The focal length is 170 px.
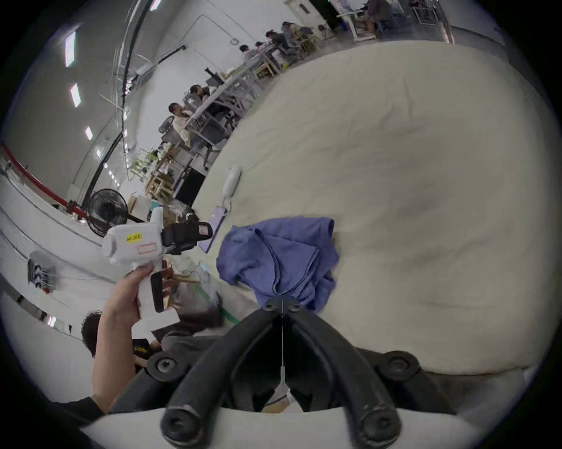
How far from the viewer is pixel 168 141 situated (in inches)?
82.69

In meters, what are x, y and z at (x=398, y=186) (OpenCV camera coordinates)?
(0.205, -0.067, 0.239)

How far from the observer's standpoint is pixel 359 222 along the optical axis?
264 mm

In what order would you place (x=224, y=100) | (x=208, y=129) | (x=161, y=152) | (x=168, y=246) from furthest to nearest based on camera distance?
(x=161, y=152) → (x=208, y=129) → (x=224, y=100) → (x=168, y=246)

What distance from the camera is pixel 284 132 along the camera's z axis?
20.51 inches

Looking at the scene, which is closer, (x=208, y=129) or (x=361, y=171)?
(x=361, y=171)

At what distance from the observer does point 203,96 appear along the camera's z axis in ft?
6.137

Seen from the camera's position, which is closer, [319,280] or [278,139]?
[319,280]

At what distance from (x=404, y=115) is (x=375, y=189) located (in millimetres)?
230

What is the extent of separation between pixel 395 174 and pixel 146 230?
434 millimetres

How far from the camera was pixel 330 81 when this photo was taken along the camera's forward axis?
51.1 centimetres

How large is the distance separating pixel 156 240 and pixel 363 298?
0.334 m

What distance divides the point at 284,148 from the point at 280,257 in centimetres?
34.7

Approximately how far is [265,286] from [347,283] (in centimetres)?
14.4

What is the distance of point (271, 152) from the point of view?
0.514 m

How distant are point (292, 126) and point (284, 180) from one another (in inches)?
9.46

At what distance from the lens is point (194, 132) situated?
6.225ft

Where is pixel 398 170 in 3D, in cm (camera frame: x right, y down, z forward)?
(21.6, -10.0, 24.6)

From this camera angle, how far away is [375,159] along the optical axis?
0.283m

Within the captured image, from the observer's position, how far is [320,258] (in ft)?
0.878

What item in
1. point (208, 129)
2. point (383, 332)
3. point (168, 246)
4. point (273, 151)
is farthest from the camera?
point (208, 129)

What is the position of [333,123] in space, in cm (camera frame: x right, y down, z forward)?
(14.6, -28.0, 39.3)

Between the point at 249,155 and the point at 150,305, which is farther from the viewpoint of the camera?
the point at 249,155
